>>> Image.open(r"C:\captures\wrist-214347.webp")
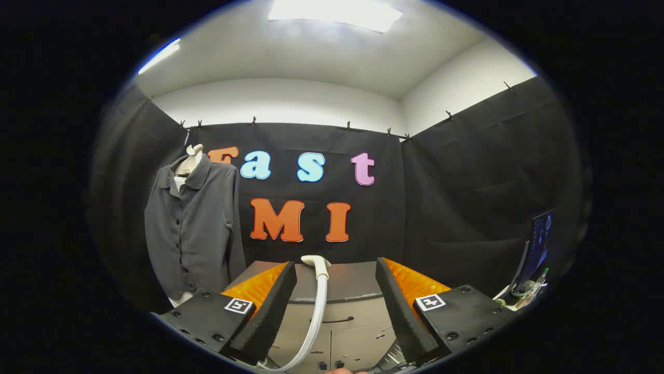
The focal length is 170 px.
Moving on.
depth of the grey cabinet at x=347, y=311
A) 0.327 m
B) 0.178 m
A
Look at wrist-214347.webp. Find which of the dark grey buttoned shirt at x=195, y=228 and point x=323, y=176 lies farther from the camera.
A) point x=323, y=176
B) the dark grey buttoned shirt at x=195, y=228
A
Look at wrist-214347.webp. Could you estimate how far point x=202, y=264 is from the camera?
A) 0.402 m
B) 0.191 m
A
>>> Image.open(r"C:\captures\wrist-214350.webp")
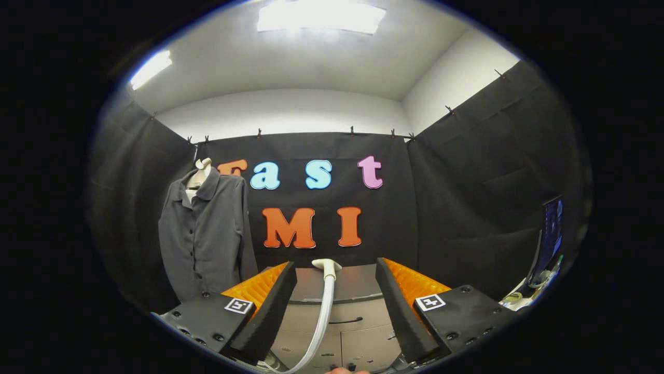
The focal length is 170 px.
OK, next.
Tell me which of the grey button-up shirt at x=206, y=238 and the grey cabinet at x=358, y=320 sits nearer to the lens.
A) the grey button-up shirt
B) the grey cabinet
B
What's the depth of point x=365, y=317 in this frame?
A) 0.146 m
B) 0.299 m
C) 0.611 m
B
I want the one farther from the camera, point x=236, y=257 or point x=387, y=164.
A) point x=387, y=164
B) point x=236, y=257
A
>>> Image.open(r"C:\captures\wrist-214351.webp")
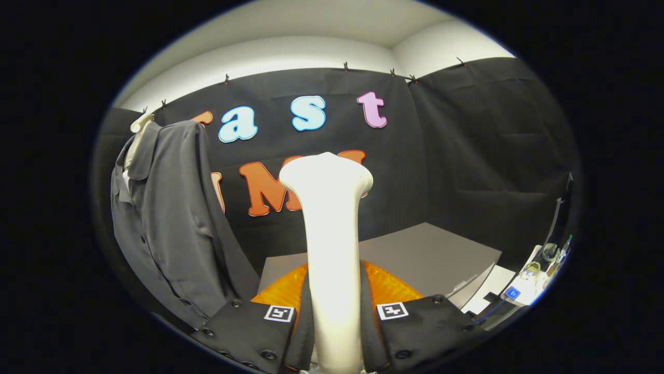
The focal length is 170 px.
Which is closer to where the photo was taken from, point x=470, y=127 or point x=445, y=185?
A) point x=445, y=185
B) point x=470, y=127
B
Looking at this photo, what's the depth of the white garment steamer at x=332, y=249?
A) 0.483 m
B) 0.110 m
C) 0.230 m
B
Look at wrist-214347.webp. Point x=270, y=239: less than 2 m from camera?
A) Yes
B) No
A
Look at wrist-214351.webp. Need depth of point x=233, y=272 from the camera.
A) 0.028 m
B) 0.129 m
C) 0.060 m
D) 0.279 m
D
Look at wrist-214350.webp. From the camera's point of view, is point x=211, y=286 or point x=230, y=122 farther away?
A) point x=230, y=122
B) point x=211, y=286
A
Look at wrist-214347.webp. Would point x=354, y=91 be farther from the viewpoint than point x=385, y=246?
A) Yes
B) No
A
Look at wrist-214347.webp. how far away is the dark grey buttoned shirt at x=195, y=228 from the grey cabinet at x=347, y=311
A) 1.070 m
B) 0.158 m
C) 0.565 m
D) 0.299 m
C
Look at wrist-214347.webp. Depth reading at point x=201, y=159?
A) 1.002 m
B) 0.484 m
B
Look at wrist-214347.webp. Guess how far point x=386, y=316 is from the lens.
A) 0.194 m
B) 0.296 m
B
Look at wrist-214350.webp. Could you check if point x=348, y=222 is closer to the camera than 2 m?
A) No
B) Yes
B
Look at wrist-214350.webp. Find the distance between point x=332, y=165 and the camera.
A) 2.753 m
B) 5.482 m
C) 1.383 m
C
